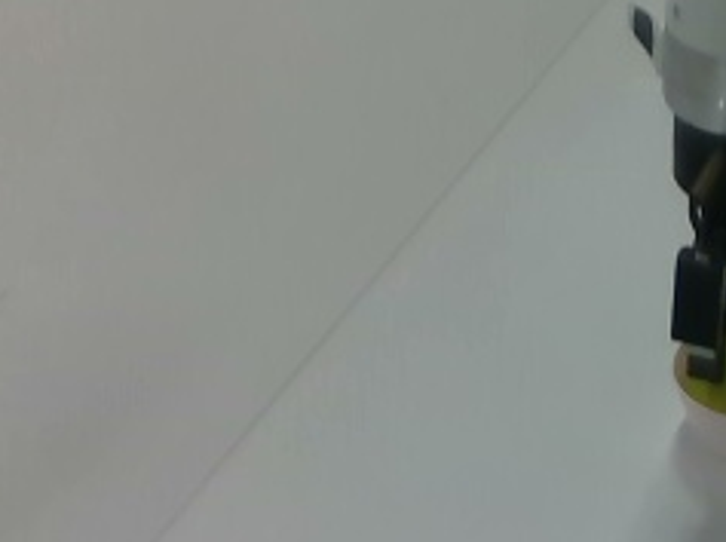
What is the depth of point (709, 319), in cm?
100.9
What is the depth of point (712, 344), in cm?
101.7
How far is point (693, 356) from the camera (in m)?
1.051
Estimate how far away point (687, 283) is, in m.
1.002
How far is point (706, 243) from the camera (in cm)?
101.3
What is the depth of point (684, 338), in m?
1.025
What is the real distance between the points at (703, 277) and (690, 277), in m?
0.007
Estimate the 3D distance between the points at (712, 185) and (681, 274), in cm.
5.0
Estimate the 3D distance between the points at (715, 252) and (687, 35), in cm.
12.6
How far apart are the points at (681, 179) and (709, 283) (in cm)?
6.0
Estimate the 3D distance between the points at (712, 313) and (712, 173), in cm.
7.6
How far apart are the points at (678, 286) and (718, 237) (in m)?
0.038
